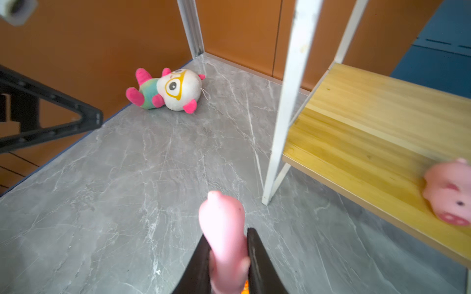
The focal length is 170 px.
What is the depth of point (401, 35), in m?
0.313
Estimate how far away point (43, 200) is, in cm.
35.9
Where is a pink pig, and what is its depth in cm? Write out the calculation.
Position in the image: (221, 216)
Endpoints: (209, 244), (246, 240)
Size in the image = √((246 − 209)² + (244 − 240)²) = 37 px
Real size ≈ 1.8 cm
Depth = focal length × real size / size in the image = 170 × 1.8 / 37 = 8.3 cm
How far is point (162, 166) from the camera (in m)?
0.379
